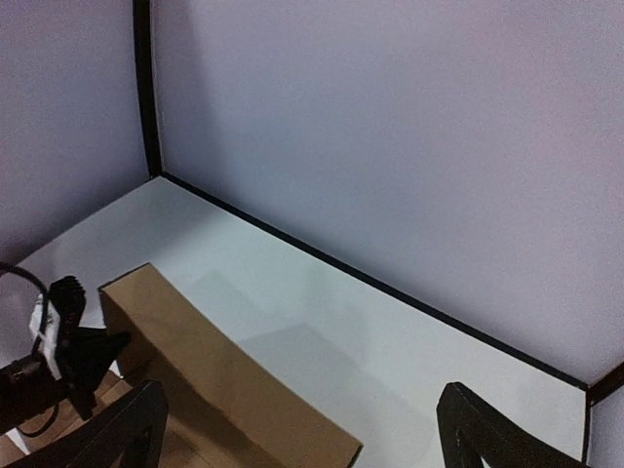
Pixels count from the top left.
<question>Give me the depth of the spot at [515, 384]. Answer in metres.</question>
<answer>Looks like 0.456 m.</answer>
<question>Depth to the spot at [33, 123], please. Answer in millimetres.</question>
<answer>About 495 mm from the camera.</answer>
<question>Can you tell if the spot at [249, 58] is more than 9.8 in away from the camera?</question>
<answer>yes</answer>
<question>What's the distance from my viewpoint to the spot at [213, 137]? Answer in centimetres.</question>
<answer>68.2 cm from the camera.</answer>
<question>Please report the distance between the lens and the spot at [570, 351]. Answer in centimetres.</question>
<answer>The camera is 45.6 cm from the spot at [570, 351].</answer>
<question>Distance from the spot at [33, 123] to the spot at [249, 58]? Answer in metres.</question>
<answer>I get 0.458 m.</answer>
